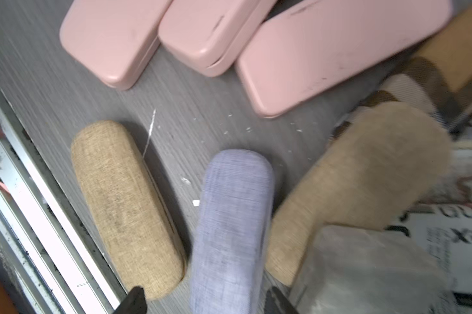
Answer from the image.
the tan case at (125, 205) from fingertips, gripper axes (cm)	left: 7.7, then down: 2.0, then forward: 9.3
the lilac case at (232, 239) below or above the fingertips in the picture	above
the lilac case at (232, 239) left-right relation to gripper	right
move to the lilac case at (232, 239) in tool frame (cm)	right: 1.6, then down: 3.6, then forward: 7.3
